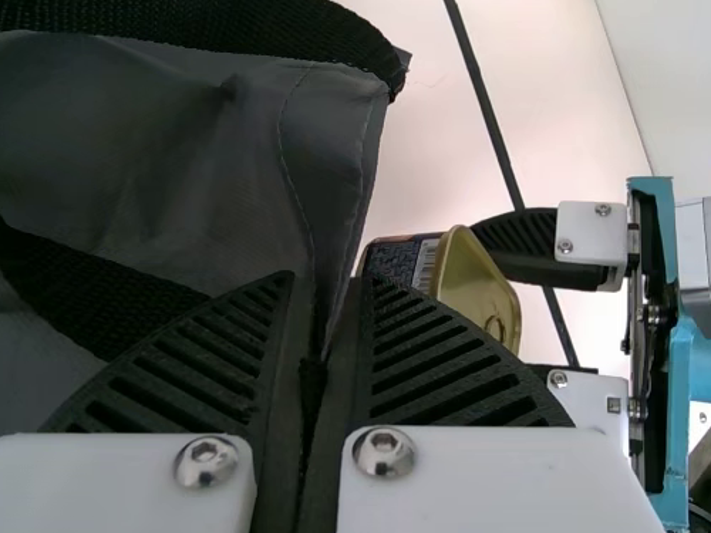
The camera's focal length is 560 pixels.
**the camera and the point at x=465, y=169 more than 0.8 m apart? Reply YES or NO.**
NO

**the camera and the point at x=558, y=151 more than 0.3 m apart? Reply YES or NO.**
YES

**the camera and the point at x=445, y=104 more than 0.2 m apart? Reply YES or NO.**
YES

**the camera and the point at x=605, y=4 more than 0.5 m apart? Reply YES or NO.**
YES

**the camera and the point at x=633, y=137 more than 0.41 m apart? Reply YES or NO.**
YES

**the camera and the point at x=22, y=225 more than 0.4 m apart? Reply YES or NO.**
NO

